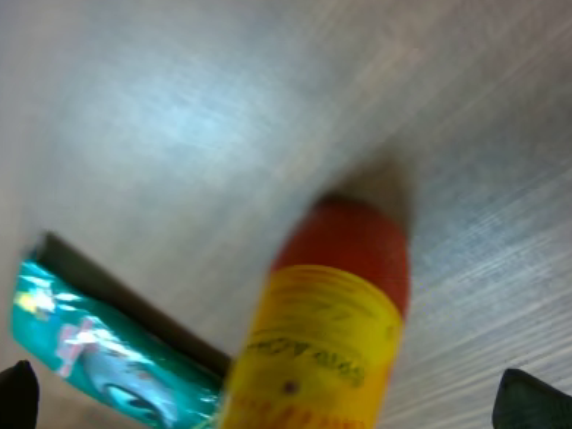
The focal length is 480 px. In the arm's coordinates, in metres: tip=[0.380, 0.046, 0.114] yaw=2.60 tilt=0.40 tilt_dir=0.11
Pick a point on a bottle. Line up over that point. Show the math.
Bottle: pixel (310, 371)
Spot straight below the gripper: (371, 114)
Gap right in the image ≈ 0.001 m
Gap up in the image ≈ -0.053 m
Image right, in the arm's axes = (cos(yaw), sin(yaw)) = (cos(2.60), sin(2.60)) = (-0.857, 0.516)
Image up, in the arm's axes = (-sin(yaw), cos(yaw)) = (-0.516, -0.857)
Move = gap right × image right + gap up × image up = 0.001 × (-0.857, 0.516) + (-0.053) × (-0.516, -0.857) = (0.026, 0.046) m
Target = tip + move = (0.380, 0.046) + (0.026, 0.046) = (0.406, 0.092) m
Distance to move = √(0.026² + 0.046²) = 0.053 m
Lined up before the move (within 0.02 m)? 0.053 ≥ 0.02, so no
